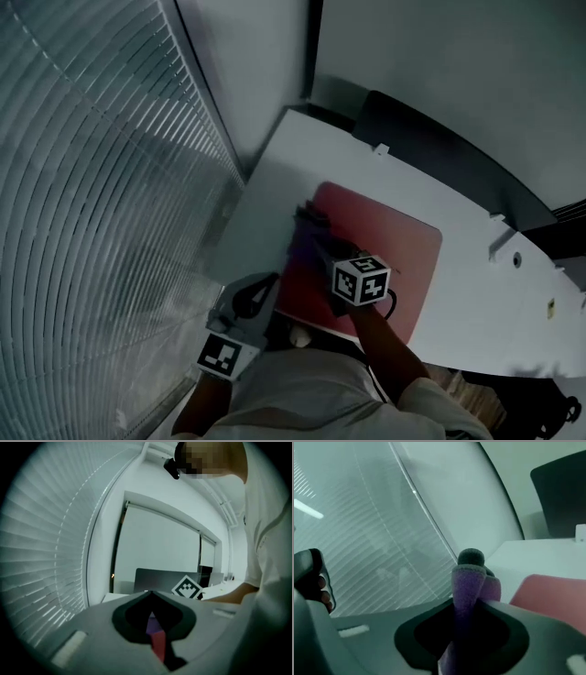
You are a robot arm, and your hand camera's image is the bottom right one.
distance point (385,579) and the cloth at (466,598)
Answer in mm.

344 millimetres.

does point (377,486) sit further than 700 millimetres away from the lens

No.

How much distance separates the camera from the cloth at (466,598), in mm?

92 millimetres.

